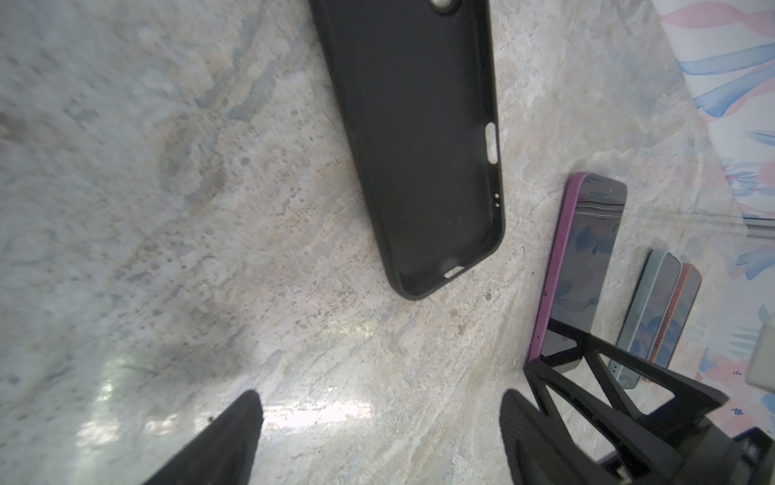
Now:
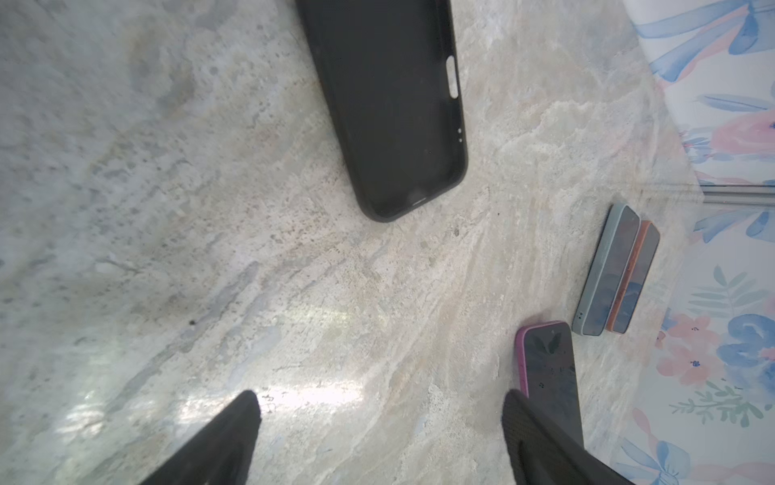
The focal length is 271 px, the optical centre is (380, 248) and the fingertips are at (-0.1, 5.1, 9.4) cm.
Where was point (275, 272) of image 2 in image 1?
[299, 358]
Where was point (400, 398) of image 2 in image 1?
[422, 473]
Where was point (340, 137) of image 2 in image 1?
[372, 213]
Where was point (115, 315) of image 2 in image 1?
[131, 420]
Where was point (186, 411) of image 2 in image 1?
out of view
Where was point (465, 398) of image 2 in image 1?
[490, 465]
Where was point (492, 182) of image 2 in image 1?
[527, 242]
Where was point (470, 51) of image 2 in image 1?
[510, 111]
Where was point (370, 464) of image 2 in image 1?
out of view
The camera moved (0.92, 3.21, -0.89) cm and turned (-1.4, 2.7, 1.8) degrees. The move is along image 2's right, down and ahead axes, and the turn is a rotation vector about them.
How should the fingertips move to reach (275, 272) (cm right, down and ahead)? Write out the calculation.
Match in image 1: (299, 358)
Lens distortion: small
Without the rotation = (299, 358) rotated by (1.4, -2.7, -1.8) degrees = (289, 355)
Disparity in y = 355 - 272 = 83 px
Pixels from centre = 355 - 248 = 107 px
Depth = (focal length * move down - pixels from centre * move ahead) / disparity = (271 * 3.21 - 107 * (-0.89)) / 83 = (869.91 - (-95.23)) / 83 = 965.14 / 83 = 11.6 cm
Right of the camera = (x - centre x) * depth / focal length = (275 - 380) * 11.6 / 271 = -4.5 cm
Down from the camera = (y - centre y) * depth / focal length = (272 - 248) * 11.6 / 271 = 1.0 cm
Offset = (right, down, depth) - fingertips = (-4.5, 1.0, 11.6) - (-0.1, 5.1, 9.4) = (-4.4, -4.1, 2.2) cm
Is that point where the fingertips would close? no
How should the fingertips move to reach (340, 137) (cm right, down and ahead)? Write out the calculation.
Match in image 1: (372, 213)
Lens distortion: small
Without the rotation = (372, 213) rotated by (1.4, -2.7, -1.8) degrees = (358, 207)
Disparity in y = 207 - 137 = 70 px
Pixels from centre = 207 - 248 = -41 px
Depth = (focal length * move down - pixels from centre * move ahead) / disparity = (271 * 3.21 - (-41) * (-0.89)) / 70 = (869.91 - 36.49) / 70 = 833.42 / 70 = 11.9 cm
Right of the camera: about -1.8 cm
Down from the camera: about -4.6 cm
Offset = (right, down, depth) - fingertips = (-1.8, -4.6, 11.9) - (-0.1, 5.1, 9.4) = (-1.7, -9.7, 2.5) cm
Is that point where the fingertips would close? no
